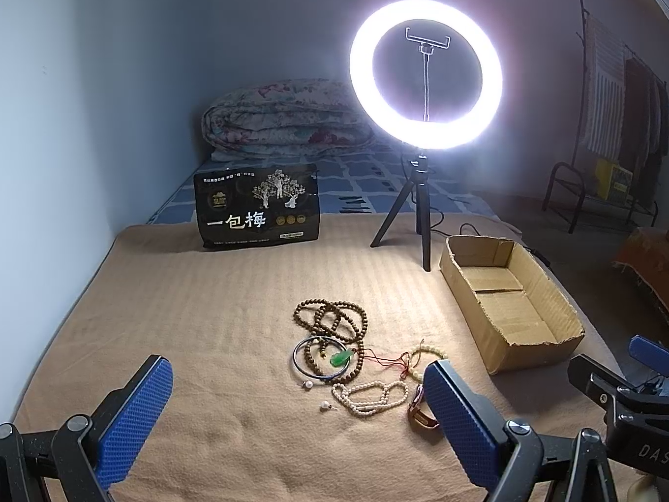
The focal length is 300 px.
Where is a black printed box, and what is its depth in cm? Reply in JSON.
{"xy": [248, 206], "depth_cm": 55.6}
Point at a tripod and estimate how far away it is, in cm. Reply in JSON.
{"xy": [417, 177], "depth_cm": 48.3}
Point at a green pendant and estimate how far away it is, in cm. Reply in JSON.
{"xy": [338, 359], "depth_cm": 36.4}
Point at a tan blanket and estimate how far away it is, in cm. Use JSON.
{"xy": [243, 472], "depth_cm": 25.3}
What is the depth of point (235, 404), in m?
0.319
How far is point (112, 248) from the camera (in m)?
0.597
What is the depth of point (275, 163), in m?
1.116
